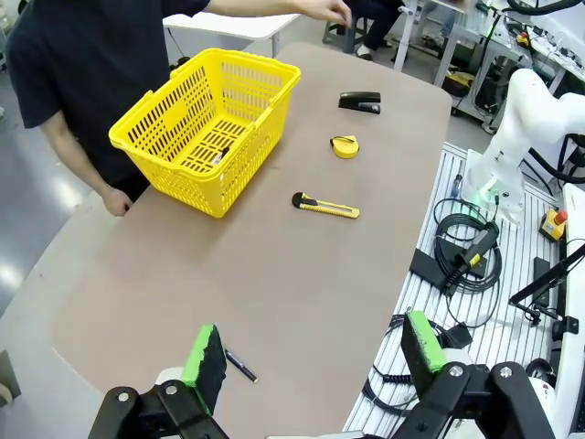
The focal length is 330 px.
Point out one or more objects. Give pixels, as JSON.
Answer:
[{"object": "marker", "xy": [220, 155]}]

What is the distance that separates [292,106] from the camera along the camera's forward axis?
2.857ft

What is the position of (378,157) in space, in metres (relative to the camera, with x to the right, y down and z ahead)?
(0.215, -0.160, 0.785)

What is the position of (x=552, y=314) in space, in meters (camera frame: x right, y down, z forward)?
(0.694, 0.242, 0.660)

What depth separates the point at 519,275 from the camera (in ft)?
2.556

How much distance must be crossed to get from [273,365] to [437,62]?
125.55 inches

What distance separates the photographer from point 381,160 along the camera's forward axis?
2.561 ft

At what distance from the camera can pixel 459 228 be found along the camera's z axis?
0.857m

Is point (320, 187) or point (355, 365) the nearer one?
point (355, 365)

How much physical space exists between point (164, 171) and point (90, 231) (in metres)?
1.407

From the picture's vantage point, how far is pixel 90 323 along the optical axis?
55.1 cm

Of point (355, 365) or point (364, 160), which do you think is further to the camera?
point (364, 160)

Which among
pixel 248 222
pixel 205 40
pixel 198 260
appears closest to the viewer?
pixel 198 260

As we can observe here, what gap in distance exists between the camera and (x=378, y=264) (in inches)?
25.14

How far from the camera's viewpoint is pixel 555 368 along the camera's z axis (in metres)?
0.619

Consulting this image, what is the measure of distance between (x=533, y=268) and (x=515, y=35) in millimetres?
1942

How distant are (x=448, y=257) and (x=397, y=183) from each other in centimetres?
24.7

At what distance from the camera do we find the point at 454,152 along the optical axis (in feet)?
3.342
